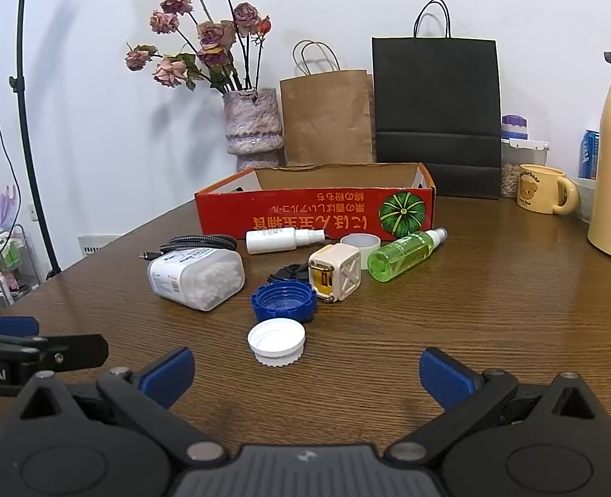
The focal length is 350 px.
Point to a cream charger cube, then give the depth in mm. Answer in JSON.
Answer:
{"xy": [337, 271], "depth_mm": 294}

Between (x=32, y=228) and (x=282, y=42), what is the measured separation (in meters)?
1.498

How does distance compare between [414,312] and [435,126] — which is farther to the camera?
[435,126]

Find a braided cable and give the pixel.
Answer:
[201, 242]

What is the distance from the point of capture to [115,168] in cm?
103.1

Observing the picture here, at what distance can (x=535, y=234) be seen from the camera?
0.427m

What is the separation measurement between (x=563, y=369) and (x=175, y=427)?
0.822 ft

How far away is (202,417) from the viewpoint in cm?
19.0

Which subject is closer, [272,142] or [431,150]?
[431,150]

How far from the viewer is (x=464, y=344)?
0.233m

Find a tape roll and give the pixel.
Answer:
[359, 242]

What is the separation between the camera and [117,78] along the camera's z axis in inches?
35.45

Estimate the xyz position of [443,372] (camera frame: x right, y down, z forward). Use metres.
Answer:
(0.047, 0.042, 0.106)

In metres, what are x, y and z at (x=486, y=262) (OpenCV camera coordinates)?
(0.206, 0.013, 0.357)

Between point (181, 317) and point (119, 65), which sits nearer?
point (181, 317)

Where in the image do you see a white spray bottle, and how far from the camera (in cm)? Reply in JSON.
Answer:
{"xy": [282, 239], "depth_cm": 42.0}

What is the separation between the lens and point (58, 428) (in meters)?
0.049

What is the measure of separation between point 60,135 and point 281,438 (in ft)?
4.673

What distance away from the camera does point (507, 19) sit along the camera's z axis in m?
0.551

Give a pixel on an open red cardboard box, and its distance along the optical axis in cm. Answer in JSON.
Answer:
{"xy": [312, 212], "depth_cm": 44.4}

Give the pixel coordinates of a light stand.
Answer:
(23,117)

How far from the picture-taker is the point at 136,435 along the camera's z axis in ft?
0.175

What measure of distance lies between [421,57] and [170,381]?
680 mm
